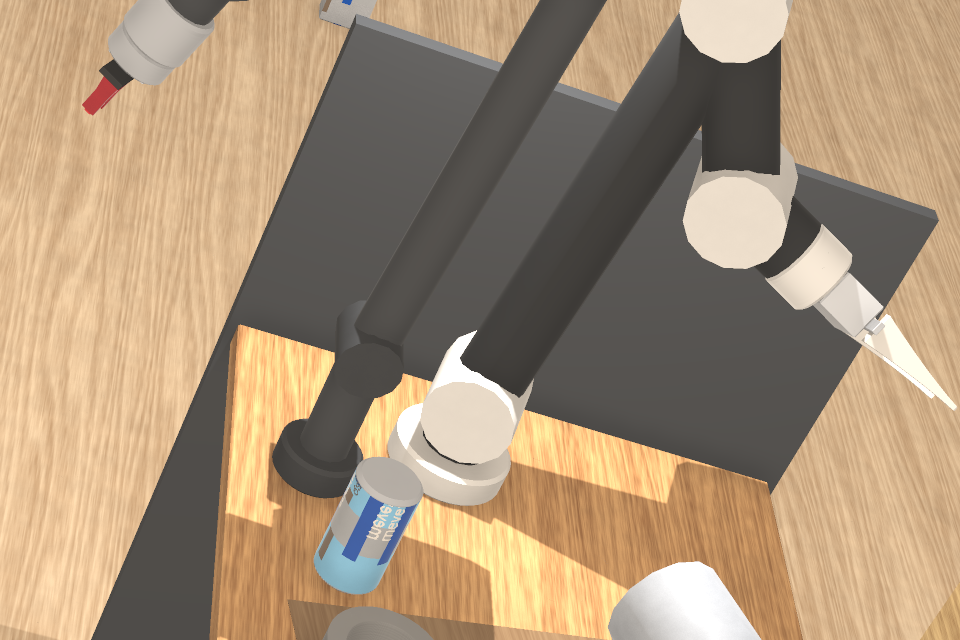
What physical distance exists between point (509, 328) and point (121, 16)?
8.365ft

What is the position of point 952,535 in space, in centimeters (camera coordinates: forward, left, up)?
(433.1, -87.1, -39.7)

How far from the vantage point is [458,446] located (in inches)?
91.77

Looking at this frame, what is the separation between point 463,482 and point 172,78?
2342 millimetres

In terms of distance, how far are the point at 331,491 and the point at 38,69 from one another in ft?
7.466

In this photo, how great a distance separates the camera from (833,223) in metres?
2.425

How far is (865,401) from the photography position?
4593mm

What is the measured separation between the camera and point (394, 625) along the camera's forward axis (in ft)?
6.914

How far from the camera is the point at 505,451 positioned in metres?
2.410

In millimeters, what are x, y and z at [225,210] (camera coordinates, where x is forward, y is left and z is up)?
(4233, 459, 197)

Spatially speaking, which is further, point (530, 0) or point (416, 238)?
point (530, 0)

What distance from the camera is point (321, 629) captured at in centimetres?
213.9

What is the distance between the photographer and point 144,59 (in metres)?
2.010

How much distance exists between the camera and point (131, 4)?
469.2 cm

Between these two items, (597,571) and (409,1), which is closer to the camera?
(597,571)

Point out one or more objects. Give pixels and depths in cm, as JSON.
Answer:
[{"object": "can", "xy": [368, 525], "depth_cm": 214.2}]

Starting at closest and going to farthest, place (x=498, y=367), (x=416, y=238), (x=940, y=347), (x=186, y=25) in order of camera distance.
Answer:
(x=186, y=25) < (x=416, y=238) < (x=498, y=367) < (x=940, y=347)

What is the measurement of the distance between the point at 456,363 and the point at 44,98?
215.2 cm
